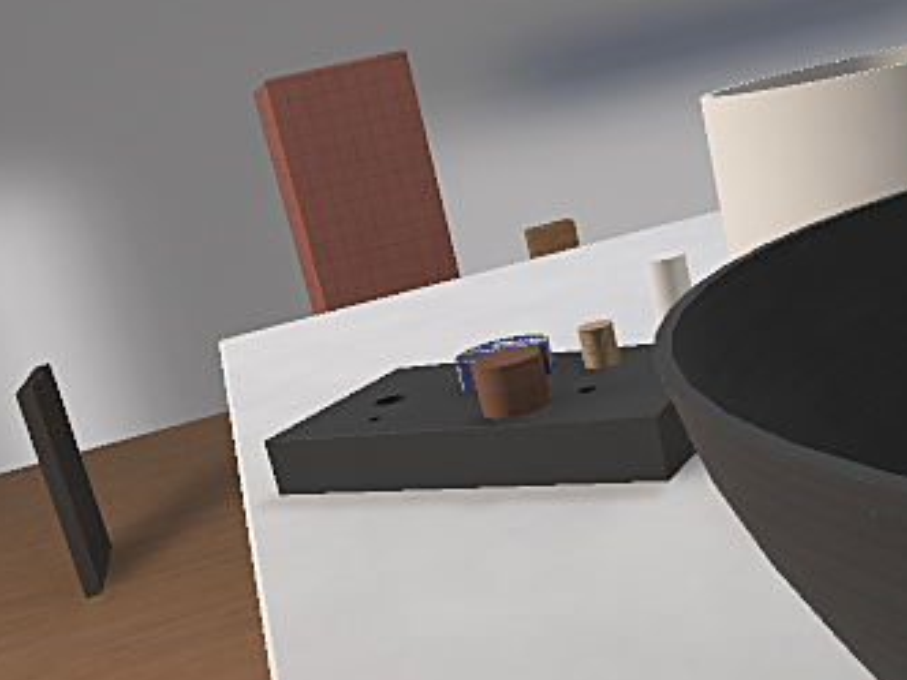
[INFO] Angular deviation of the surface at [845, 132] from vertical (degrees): 0
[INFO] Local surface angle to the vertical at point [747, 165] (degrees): 0
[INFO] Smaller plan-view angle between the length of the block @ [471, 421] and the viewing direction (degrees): 56
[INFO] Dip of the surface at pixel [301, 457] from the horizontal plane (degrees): 90
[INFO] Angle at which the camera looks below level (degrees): 11
